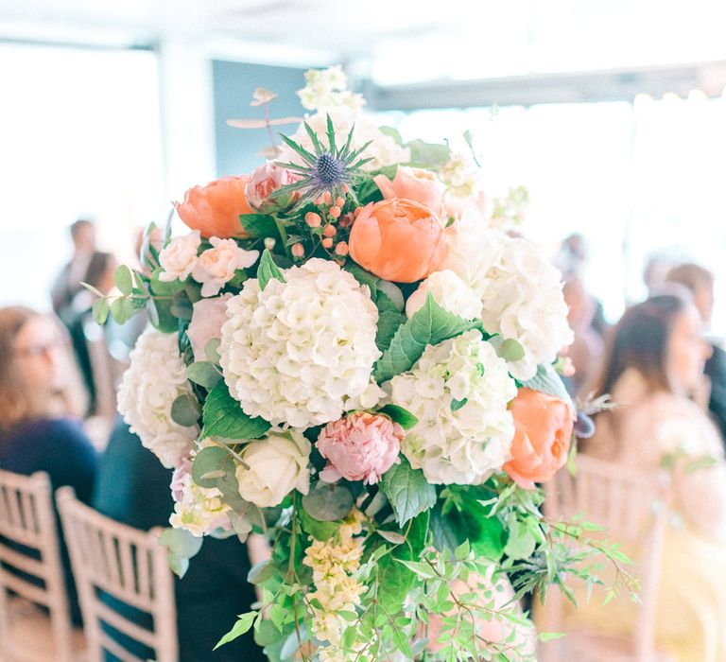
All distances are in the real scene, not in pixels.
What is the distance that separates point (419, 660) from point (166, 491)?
0.94 metres

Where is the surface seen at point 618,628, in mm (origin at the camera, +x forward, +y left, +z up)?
(1994, -679, -789)

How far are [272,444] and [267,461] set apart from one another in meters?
0.02

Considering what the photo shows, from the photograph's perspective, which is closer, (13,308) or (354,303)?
(354,303)

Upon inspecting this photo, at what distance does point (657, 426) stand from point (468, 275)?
158 cm

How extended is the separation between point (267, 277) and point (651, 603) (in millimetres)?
1627

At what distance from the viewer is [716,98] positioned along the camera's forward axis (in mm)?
4164

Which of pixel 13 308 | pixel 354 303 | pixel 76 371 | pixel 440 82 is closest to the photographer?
pixel 354 303

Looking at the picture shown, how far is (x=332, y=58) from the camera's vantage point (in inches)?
250

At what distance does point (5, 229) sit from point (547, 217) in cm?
365

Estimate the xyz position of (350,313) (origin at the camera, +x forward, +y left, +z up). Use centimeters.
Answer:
(65, 1, 2)

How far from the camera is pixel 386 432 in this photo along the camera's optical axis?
65 centimetres

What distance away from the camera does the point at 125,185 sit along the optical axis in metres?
5.50

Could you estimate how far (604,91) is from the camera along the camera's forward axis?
467 cm

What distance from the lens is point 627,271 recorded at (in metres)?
4.88

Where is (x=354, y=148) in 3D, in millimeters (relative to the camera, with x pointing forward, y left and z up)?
(759, 9, 184)

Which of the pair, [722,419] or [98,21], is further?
[98,21]

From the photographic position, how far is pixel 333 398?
64 centimetres

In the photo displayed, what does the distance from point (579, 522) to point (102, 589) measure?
57.2 inches

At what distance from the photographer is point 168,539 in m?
0.78

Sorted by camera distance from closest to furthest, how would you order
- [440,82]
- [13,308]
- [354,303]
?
[354,303]
[13,308]
[440,82]

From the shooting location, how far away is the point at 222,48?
5.56 meters

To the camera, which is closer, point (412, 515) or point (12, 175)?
point (412, 515)
